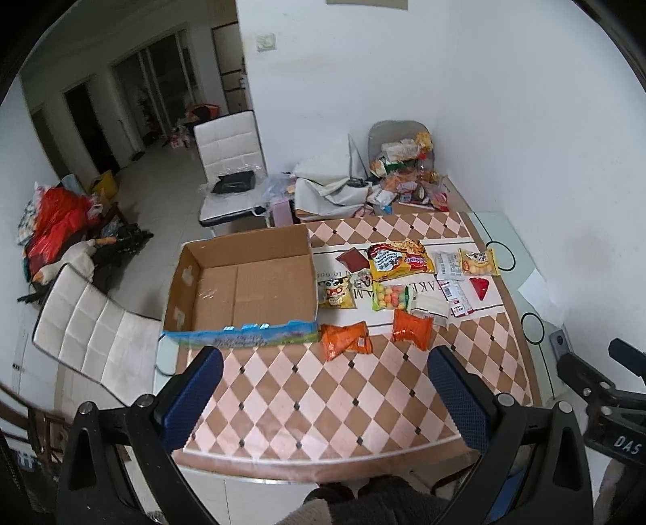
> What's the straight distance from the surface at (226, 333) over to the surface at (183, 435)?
In the real scene, the surface at (226, 333) and the surface at (183, 435) are separated by 405 millimeters, point to point.
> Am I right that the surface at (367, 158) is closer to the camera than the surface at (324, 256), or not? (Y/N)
N
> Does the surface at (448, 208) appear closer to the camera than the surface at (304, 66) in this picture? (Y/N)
N
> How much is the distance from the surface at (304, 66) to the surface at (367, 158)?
The surface at (304, 66) and the surface at (367, 158) sit about 638 millimeters from each other.
